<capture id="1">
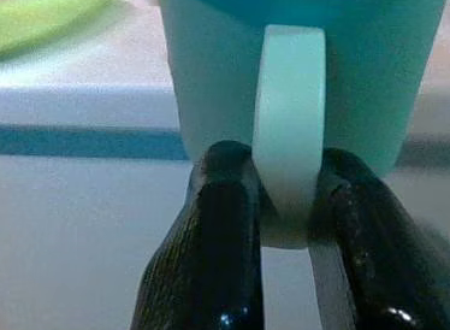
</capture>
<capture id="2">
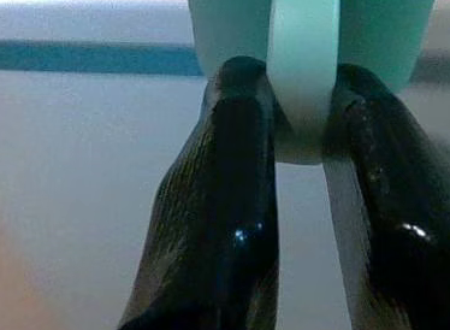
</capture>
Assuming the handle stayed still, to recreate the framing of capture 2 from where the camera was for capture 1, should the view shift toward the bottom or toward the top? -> toward the bottom
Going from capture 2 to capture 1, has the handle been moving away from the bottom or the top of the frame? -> the top
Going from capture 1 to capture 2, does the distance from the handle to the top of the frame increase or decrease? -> decrease
